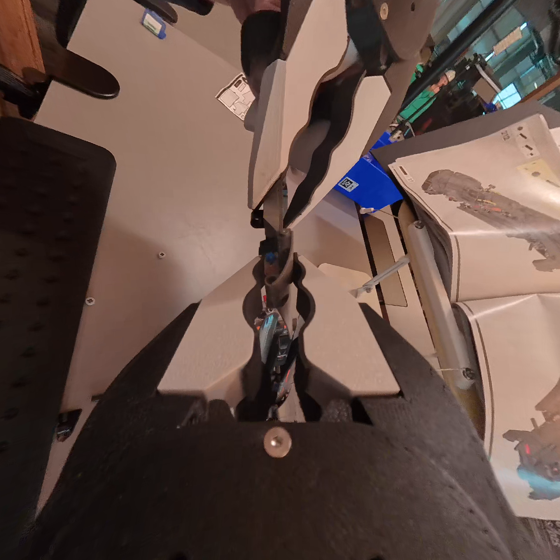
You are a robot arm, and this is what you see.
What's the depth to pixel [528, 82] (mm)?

4375 mm

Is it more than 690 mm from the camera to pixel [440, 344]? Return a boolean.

False

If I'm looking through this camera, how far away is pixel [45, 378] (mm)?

192 mm

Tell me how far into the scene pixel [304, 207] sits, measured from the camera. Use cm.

13.9 cm

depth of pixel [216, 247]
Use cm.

34.3 cm

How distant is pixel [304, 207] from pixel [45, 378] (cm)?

24.7 cm

